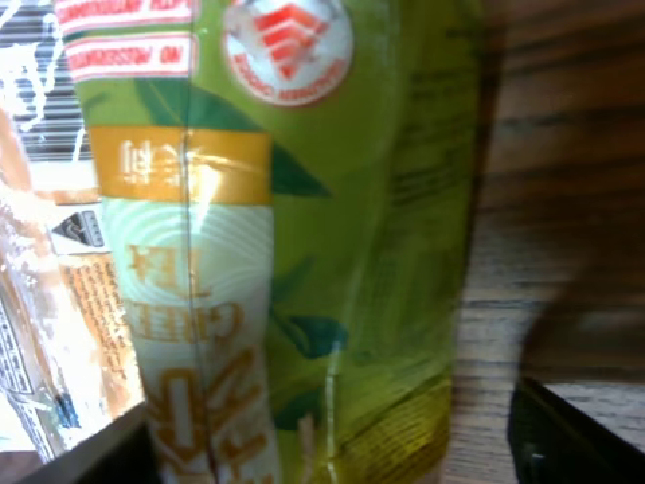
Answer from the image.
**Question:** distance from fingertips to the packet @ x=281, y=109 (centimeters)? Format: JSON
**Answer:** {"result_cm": 6.7}

